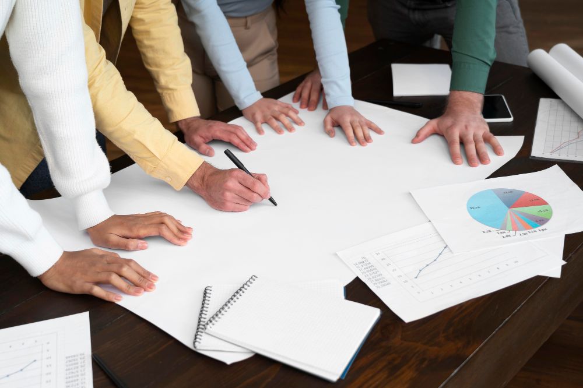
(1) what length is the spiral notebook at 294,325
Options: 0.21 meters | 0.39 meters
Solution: 0.21 meters
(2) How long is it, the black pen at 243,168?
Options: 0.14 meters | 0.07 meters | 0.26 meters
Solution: 0.14 meters
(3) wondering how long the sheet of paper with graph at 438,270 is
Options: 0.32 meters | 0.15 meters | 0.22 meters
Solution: 0.32 meters
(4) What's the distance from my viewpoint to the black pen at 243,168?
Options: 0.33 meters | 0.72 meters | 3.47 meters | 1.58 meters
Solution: 1.58 meters
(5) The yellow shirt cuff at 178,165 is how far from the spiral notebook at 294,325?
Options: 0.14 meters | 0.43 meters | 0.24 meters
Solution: 0.43 meters
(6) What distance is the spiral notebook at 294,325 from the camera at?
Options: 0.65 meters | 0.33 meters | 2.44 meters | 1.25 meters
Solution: 1.25 meters
